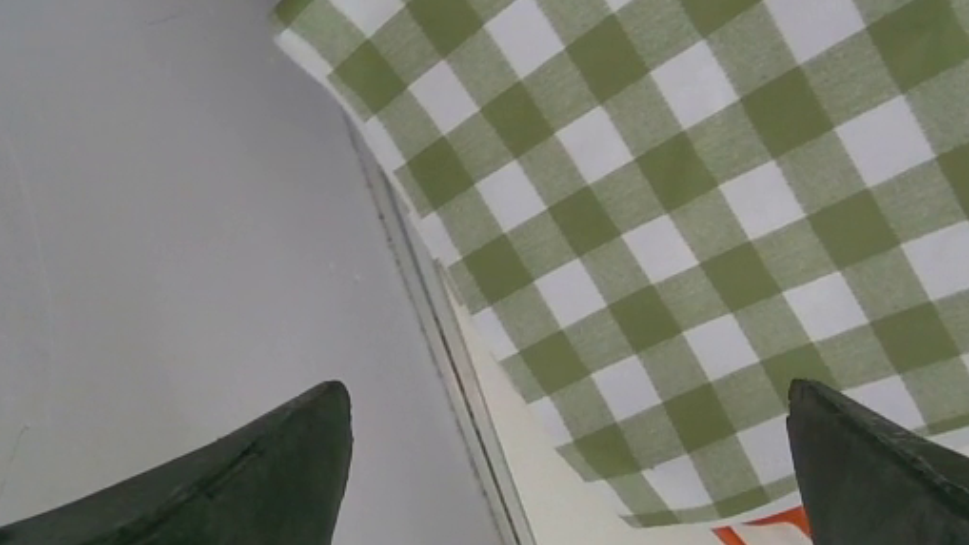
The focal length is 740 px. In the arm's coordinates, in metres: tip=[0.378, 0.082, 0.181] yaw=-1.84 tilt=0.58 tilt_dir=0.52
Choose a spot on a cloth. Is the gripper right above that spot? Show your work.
Cloth: at (783, 172)
Spot straight below the gripper: (751, 172)
Error right in the picture ≈ 0.011 m
Error up in the picture ≈ 0.001 m
Picture right, in the arm's axes = (cos(yaw), sin(yaw)) = (cos(-1.84), sin(-1.84)) = (-0.266, -0.964)
Picture up, in the arm's axes = (-sin(yaw), cos(yaw)) = (0.964, -0.266)
Move = error right · picture right + error up · picture up = 0.011 · (-0.266, -0.964) + 0.001 · (0.964, -0.266) = (-0.002, -0.011) m
New position = tip + move = (0.378, 0.082) + (-0.002, -0.011) = (0.376, 0.071) m
Length of the move = √((-0.002)² + (-0.011)²) = 0.011 m
Lined up (within 0.02 m)? 0.011 < 0.02, so yes
